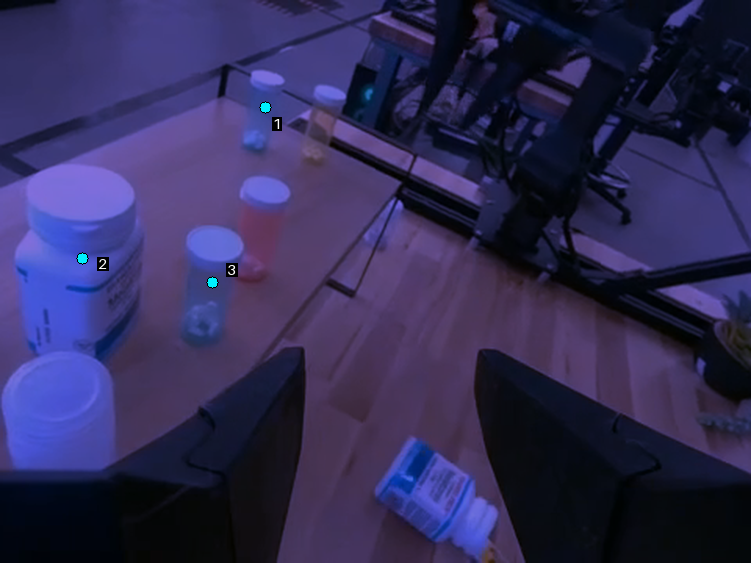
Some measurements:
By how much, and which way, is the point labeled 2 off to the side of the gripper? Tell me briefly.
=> 118 mm left, roughly.
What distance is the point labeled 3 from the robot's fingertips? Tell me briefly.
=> My estimate: 151 mm.
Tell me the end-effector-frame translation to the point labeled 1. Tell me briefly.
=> It needs 84 mm left, 51 mm up and 343 mm forward.
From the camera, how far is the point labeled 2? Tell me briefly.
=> I'd say 200 mm.
